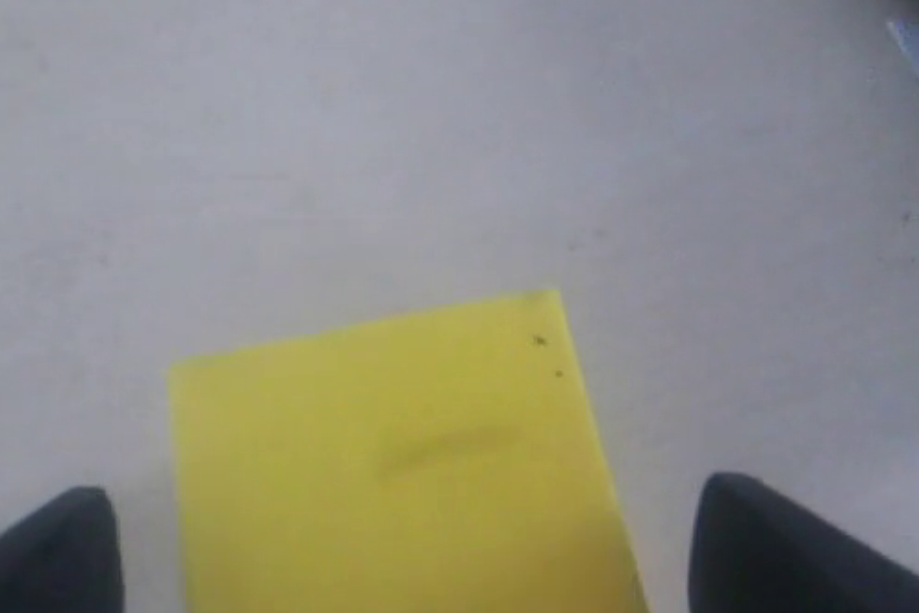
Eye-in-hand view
Q: How distant is the paper located at (414, 578) from the gripper fingertips? Roughly is fine.
A: 4 mm
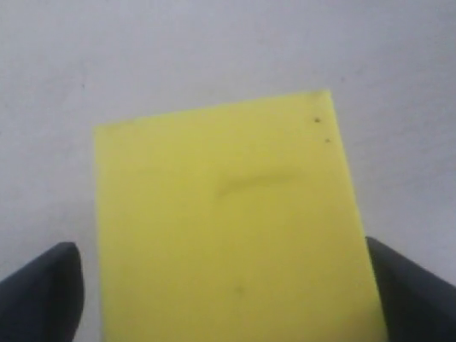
Q: How distant is the paper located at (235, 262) from the gripper fingertips?
a) 17 mm
b) 28 mm
A: b
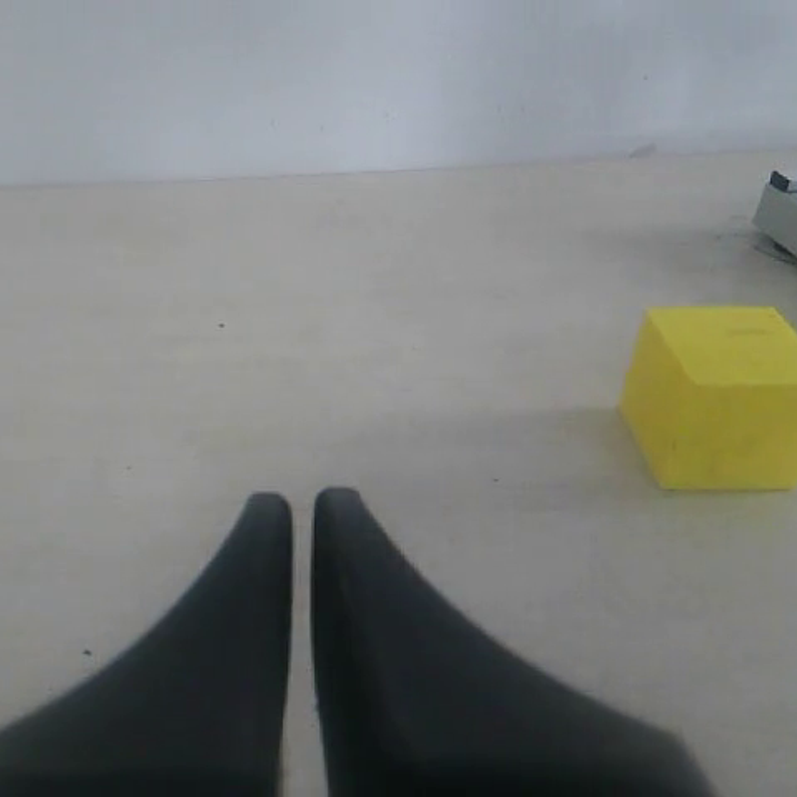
Q: How distant is the yellow cube from the gripper fingertips?
a) 286 mm
b) 623 mm
A: a
